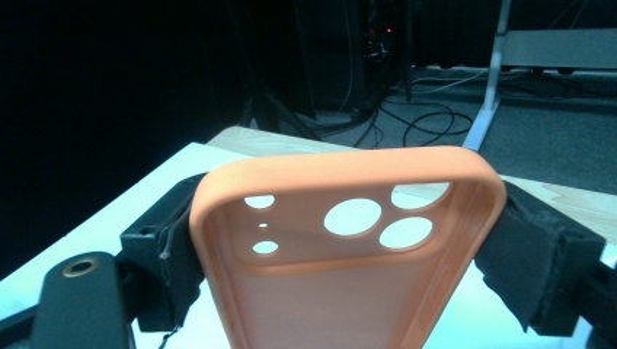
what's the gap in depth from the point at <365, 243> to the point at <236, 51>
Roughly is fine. 53 inches
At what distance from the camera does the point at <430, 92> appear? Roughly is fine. 73 inches
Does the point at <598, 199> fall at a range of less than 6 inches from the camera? nope
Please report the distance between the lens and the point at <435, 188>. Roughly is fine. 16 inches
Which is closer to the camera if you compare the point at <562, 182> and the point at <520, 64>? the point at <562, 182>
